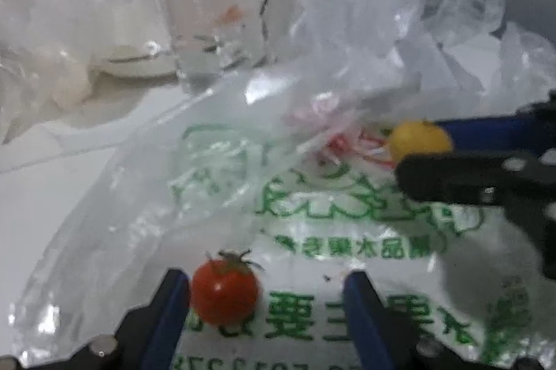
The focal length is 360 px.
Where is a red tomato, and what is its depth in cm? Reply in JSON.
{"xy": [223, 294], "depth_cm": 12.8}
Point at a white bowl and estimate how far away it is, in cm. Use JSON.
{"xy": [139, 64], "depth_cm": 26.8}
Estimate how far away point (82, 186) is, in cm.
21.4
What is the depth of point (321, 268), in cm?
15.6
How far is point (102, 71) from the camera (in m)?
0.286
